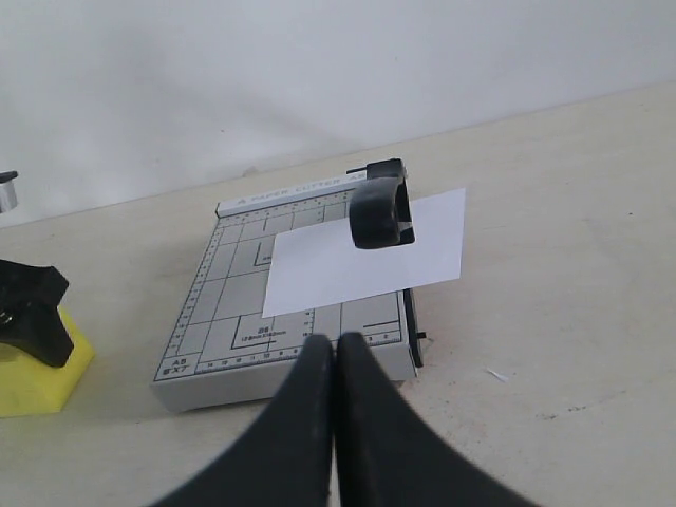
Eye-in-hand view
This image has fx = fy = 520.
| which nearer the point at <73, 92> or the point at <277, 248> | point at <277, 248> |
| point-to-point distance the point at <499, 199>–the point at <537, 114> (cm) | 17.6 |
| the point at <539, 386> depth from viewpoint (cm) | 32.0 |
